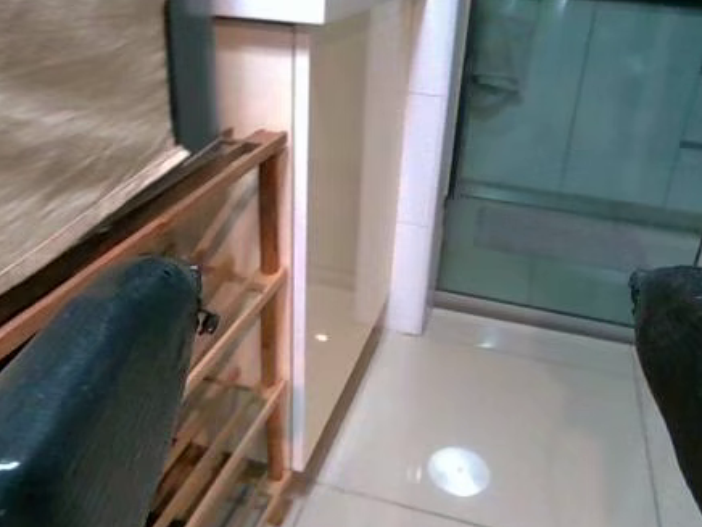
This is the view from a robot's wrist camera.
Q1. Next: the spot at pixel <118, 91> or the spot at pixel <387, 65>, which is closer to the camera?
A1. The spot at pixel <118, 91>

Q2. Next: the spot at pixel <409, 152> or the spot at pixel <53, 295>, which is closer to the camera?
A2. The spot at pixel <53, 295>

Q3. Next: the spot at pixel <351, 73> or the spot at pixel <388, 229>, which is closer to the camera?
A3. The spot at pixel <351, 73>

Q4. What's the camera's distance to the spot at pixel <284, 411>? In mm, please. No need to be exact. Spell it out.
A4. Nine hundred fifty-six millimetres

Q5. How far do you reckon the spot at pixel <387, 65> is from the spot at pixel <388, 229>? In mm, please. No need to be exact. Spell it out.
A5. Three hundred fifty-six millimetres

